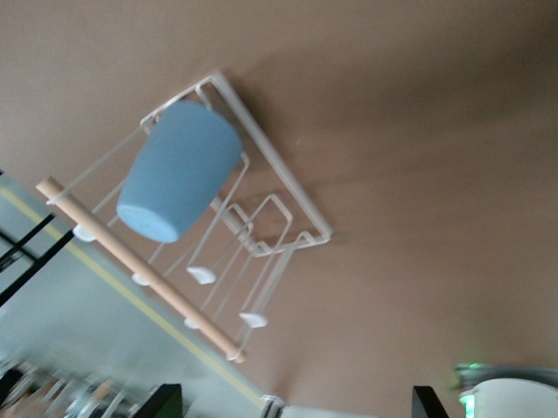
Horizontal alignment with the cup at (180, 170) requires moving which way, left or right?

left

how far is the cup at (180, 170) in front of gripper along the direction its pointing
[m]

0.157 m

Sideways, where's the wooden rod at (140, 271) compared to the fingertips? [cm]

15.5 cm to the left

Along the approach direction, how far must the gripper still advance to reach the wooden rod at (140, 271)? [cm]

18.6 cm

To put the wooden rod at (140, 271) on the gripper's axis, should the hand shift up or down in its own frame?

up

